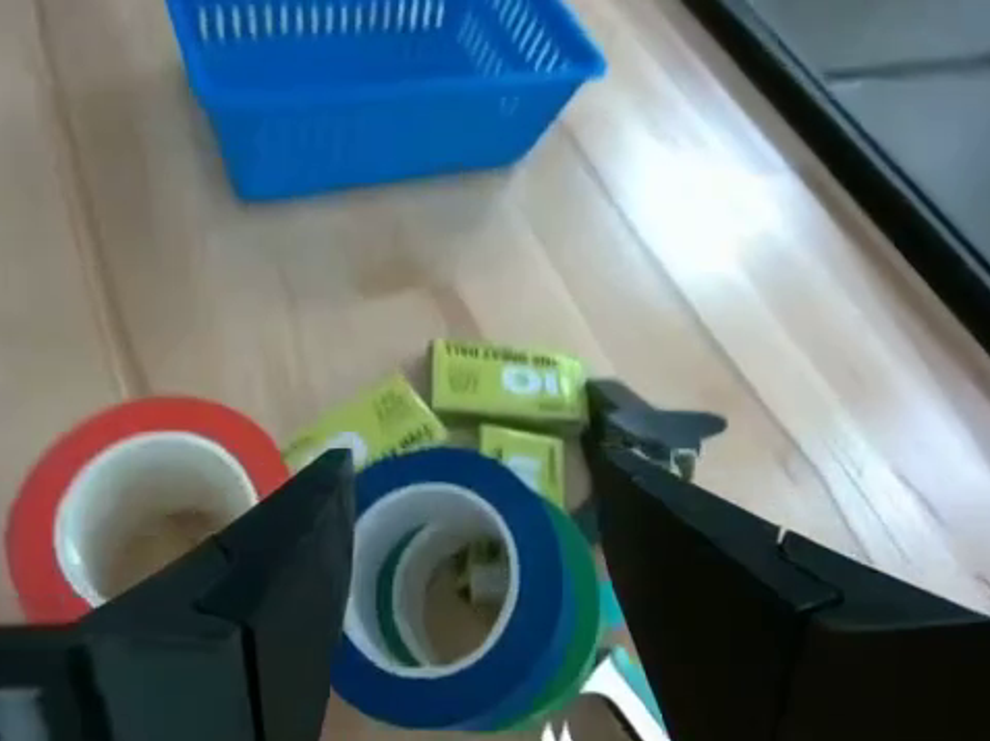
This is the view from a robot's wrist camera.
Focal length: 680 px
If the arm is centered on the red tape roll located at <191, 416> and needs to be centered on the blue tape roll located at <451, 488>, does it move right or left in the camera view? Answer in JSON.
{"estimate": "right"}
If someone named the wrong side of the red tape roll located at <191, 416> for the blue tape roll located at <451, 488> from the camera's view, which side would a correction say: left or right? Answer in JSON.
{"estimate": "right"}
